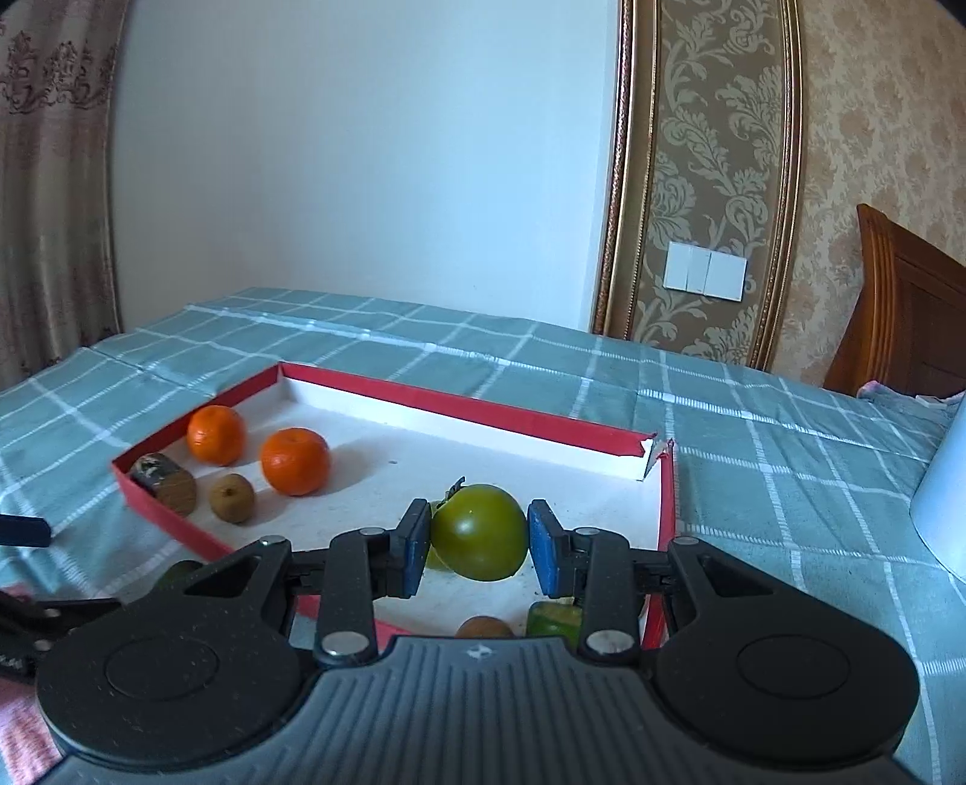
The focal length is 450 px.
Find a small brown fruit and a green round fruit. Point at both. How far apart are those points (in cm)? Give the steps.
Small brown fruit: pixel (232, 497), depth ~ 22.3 cm
Green round fruit: pixel (477, 532), depth ~ 12.8 cm
Offset across the image ~ 13.8 cm
Depth offset = 22.3 - 12.8 = 9.5 cm
Total distance = sqrt(offset across the image**2 + depth offset**2) = sqrt(13.8**2 + 9.5**2) = 16.8 cm
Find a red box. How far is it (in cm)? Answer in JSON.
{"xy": [483, 411], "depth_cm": 32.5}
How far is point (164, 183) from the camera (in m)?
0.817
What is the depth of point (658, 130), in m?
0.661
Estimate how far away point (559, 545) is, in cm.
9.9
